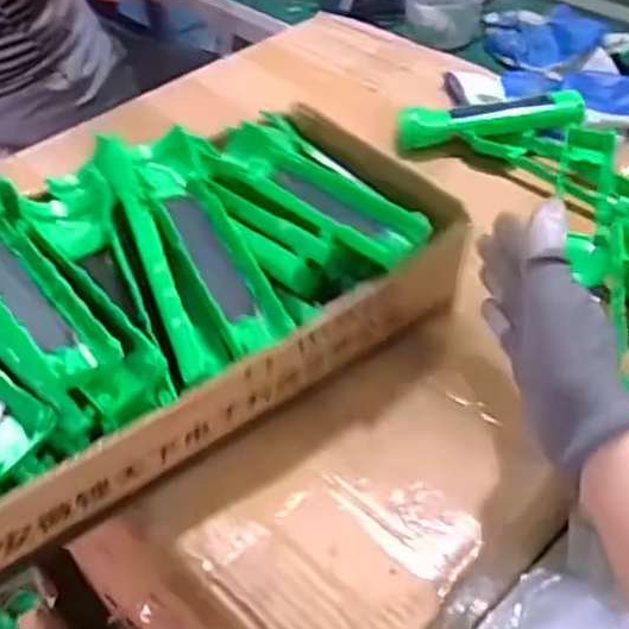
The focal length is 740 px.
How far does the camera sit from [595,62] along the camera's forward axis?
0.801 meters

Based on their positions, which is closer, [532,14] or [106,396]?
[106,396]

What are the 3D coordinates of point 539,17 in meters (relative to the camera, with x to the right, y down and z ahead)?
(0.259, -0.344, 0.855)

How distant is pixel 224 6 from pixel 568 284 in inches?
28.75

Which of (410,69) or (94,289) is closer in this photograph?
(94,289)

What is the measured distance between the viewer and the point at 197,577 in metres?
0.399

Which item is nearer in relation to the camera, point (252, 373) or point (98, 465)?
point (98, 465)

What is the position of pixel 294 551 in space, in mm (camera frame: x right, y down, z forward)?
(-11, 131, 412)

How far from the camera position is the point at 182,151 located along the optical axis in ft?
1.550

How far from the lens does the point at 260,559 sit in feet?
1.333

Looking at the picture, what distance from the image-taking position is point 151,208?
0.429 m

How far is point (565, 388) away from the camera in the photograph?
346 mm

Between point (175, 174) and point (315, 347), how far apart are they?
0.146 meters

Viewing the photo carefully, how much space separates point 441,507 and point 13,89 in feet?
3.003

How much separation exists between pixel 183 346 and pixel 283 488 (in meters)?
0.108

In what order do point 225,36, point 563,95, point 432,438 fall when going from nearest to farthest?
point 432,438 → point 563,95 → point 225,36

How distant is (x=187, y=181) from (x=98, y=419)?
0.162 m

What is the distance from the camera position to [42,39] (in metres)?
1.012

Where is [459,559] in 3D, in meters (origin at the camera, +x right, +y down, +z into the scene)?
(0.079, 0.133, 0.409)

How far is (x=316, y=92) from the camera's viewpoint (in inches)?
29.89

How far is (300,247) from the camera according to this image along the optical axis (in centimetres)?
44.7

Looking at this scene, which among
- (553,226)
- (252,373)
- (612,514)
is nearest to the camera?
(612,514)

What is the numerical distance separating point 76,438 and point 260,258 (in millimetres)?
151
